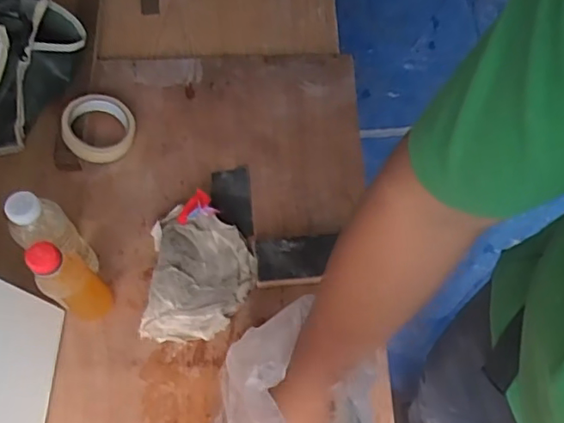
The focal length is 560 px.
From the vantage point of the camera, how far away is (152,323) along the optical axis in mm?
664

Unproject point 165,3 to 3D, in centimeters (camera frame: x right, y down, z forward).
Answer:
(-18.7, -33.4, 89.0)

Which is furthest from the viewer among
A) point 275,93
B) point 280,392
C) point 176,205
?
point 275,93

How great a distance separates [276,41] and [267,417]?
621 mm

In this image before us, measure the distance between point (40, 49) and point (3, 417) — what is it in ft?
1.576

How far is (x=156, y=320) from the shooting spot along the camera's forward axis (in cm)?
66.1

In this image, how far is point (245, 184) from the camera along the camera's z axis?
0.752m

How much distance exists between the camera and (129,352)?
67.2 cm

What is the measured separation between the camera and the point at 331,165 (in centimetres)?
76.9

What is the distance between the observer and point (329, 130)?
2.585 ft

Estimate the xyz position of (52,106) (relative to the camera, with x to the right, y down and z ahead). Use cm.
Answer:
(-33.4, -15.3, 80.5)

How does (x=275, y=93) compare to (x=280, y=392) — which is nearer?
(x=280, y=392)

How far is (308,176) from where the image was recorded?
29.94 inches

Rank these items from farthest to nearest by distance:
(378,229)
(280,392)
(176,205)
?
(176,205) > (280,392) > (378,229)

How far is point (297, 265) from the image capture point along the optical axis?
0.688m

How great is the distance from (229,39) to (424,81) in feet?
2.680

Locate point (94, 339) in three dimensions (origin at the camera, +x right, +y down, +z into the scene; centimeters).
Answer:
(-22.6, 15.4, 66.8)

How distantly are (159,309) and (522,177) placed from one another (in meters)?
0.469

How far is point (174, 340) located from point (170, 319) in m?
0.029

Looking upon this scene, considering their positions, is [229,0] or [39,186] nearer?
[39,186]

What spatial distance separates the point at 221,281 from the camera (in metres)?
0.692

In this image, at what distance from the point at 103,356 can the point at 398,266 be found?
16.51 inches

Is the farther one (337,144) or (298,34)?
(298,34)
